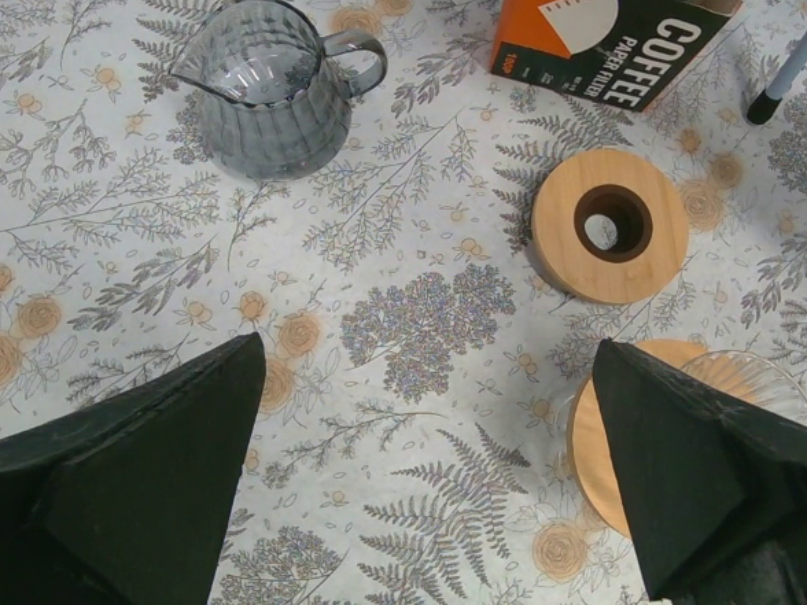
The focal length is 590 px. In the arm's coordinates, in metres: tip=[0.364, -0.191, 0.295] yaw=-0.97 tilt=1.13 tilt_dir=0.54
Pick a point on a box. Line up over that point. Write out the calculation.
Box: pixel (599, 39)
Where the gripper would land: (387, 405)
Error right in the image ≈ 0.140 m
Error up in the image ≈ 0.248 m
Image right, in the arm's axes = (cos(yaw), sin(yaw)) = (cos(-0.97), sin(-0.97)) = (0.565, -0.825)
Image up, in the arm's axes = (-sin(yaw), cos(yaw)) = (0.825, 0.565)
Move = error right × image right + error up × image up = 0.140 × (0.565, -0.825) + 0.248 × (0.825, 0.565) = (0.284, 0.025) m
Goal = tip + move = (0.364, -0.191) + (0.284, 0.025) = (0.648, -0.166) m
Length of the move = √(0.284² + 0.025²) = 0.285 m
Already lined up (within 0.02 m)? 0.285 ≥ 0.02, so no
